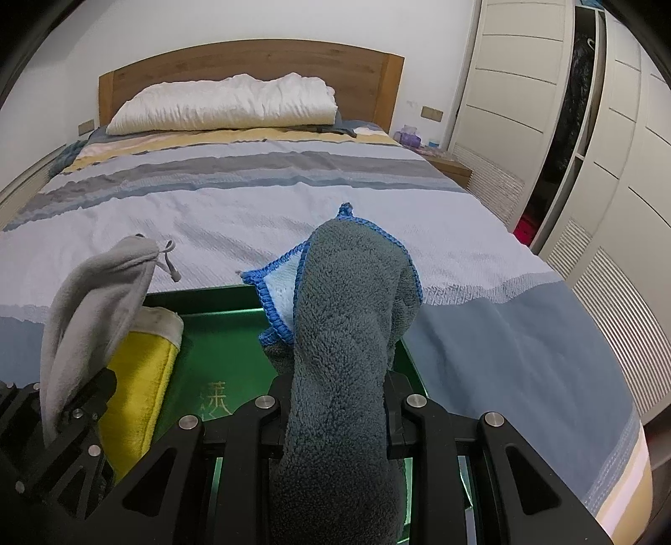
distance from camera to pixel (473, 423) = 67mm
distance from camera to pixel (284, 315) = 102mm
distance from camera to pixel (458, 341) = 188mm
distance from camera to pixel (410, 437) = 66mm
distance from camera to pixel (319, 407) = 67mm
